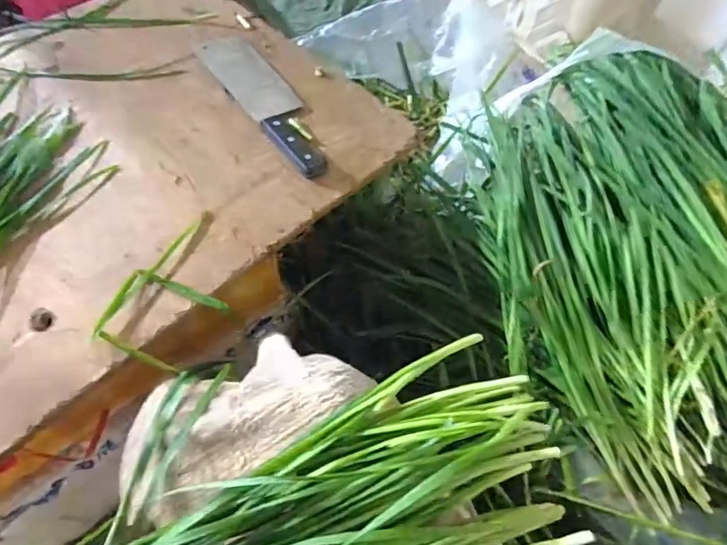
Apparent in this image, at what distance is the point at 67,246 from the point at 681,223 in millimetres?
621

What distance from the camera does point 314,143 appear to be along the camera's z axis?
1.765 feet

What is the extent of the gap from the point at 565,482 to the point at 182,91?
0.624 m

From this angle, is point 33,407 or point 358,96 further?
point 358,96

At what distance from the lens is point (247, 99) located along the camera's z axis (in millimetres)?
555

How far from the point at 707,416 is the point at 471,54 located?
1.742 feet

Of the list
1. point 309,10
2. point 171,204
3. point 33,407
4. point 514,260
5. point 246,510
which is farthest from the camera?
point 309,10

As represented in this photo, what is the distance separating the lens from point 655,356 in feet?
1.608

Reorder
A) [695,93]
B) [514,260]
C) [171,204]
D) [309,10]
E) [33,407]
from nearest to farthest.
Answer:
[33,407]
[171,204]
[514,260]
[695,93]
[309,10]

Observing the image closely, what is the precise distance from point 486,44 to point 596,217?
1.049 ft

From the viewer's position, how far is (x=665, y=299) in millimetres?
496

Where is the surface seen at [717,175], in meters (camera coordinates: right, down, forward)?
(0.365, -0.101, 0.525)

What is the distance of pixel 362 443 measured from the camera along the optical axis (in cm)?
31.0

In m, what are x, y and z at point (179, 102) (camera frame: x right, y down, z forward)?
(-0.223, -0.205, 0.548)

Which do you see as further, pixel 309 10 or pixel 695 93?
pixel 309 10

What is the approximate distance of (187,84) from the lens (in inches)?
22.22

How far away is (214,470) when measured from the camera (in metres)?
0.330

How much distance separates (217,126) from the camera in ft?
1.759

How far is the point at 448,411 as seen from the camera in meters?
0.331

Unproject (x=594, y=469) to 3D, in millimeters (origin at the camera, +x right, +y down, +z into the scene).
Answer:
(239, 206, 515)

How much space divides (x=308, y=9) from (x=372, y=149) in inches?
40.68

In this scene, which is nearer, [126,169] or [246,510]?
[246,510]

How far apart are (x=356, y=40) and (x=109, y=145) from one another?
466 millimetres
